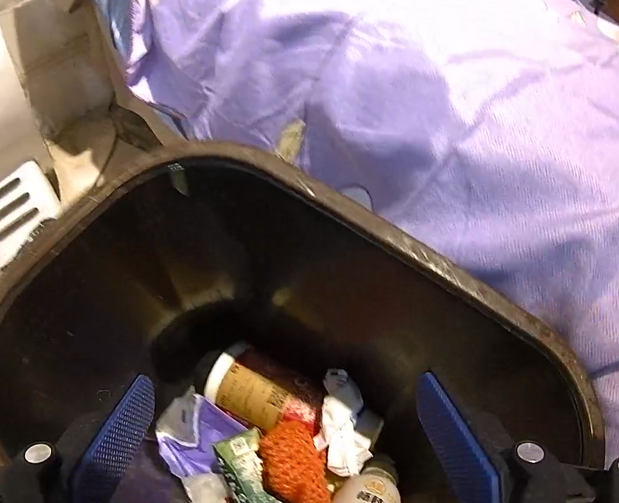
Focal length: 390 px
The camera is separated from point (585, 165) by 16.8 centimeters.
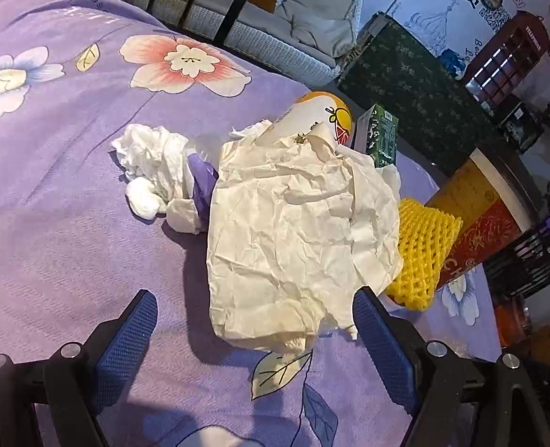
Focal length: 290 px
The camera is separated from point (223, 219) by 12.8 centimeters.
